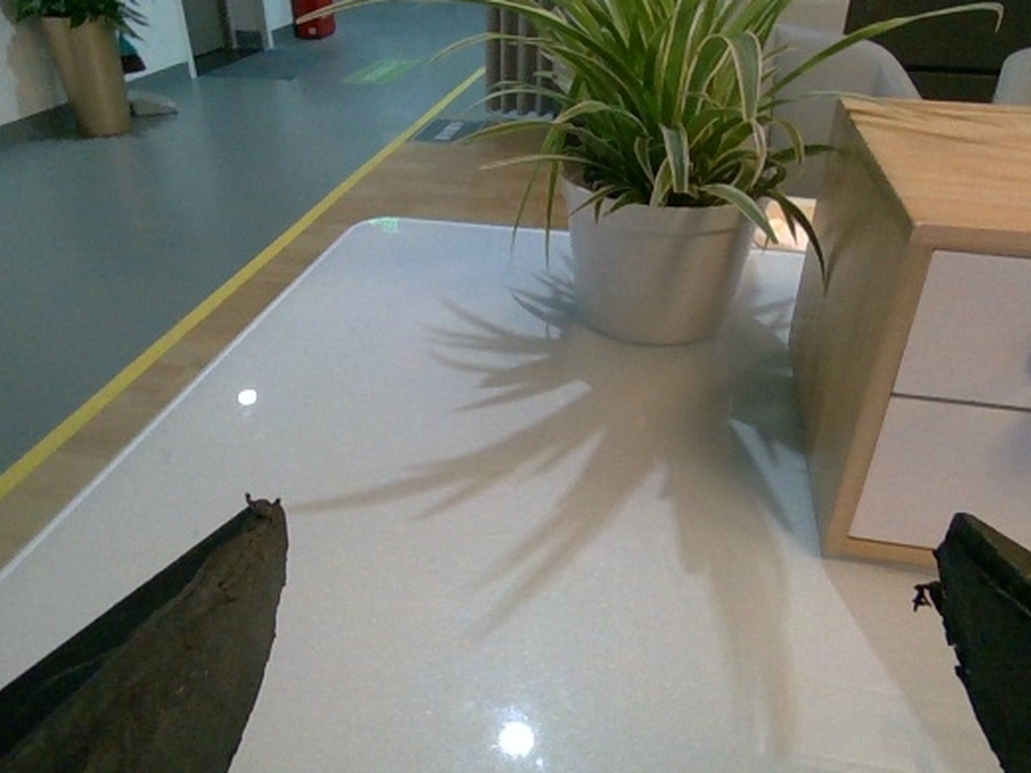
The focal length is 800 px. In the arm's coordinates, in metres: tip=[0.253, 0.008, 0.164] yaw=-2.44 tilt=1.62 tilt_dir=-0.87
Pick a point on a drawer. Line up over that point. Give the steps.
Drawer: pixel (1012, 326)
Spot straight below the gripper: below the image
Gap right in the image ≈ 0.219 m
Gap up in the image ≈ 0.258 m
Image right, in the arm's axes = (cos(yaw), sin(yaw)) = (cos(-2.44), sin(-2.44)) = (-0.764, -0.645)
Image up, in the arm's axes = (-sin(yaw), cos(yaw)) = (0.645, -0.764)
Move = gap right × image right + gap up × image up = 0.219 × (-0.764, -0.645) + 0.258 × (0.645, -0.764) = (-0.001, -0.338) m
Target = tip + move = (0.253, 0.008) + (-0.001, -0.338) = (0.252, -0.330) m
Length of the move = √((-0.001)² + (-0.338)²) = 0.338 m
Lined up already (within 0.02 m)? 0.338 ≥ 0.02, so no
